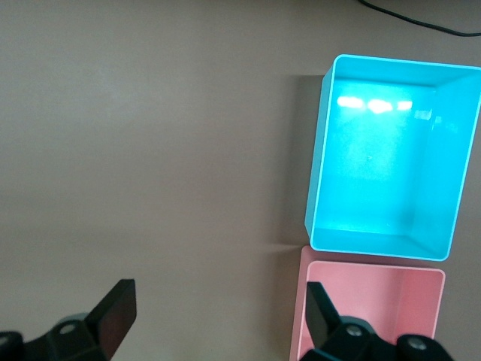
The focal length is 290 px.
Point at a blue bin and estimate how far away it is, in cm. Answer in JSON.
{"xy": [396, 122], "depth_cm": 56.1}
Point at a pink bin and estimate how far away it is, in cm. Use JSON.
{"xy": [398, 298], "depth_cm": 60.3}
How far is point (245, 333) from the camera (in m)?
0.621
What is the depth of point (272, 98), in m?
0.555
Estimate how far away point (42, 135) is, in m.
0.567
